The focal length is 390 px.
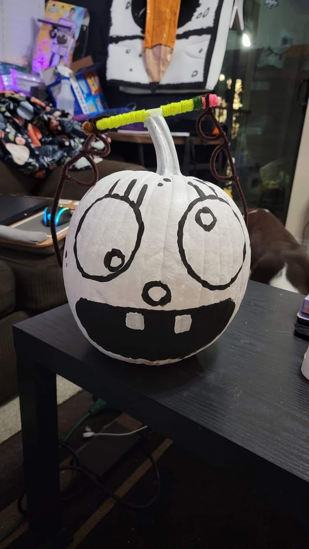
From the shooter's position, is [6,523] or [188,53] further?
[188,53]

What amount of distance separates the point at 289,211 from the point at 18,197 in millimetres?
1519

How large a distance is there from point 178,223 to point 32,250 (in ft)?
2.24

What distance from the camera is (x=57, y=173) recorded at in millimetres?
1657

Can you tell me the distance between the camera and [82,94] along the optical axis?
211 centimetres

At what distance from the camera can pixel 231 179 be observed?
0.54 metres

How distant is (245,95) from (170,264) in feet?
7.17

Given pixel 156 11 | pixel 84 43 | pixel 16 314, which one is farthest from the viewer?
pixel 84 43

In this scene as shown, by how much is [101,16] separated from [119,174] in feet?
7.09

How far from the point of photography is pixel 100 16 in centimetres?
217

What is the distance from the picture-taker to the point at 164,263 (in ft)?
1.34

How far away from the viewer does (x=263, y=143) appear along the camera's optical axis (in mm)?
2357

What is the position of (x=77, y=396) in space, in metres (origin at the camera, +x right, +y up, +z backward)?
(-0.22, -0.34, -1.10)

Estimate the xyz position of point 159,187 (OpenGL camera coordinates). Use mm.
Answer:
(6, 96, -431)

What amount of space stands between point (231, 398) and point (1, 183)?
4.57ft

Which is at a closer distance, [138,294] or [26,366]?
[138,294]

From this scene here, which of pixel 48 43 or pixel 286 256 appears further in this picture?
pixel 48 43

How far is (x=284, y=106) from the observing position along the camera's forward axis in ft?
7.19

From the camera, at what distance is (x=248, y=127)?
2.36 m

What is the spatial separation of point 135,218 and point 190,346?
6.5 inches

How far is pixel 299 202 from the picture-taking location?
2.17 meters

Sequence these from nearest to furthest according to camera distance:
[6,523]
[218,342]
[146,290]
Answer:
[146,290], [218,342], [6,523]

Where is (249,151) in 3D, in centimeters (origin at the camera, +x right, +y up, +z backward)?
(59, 76, -241)
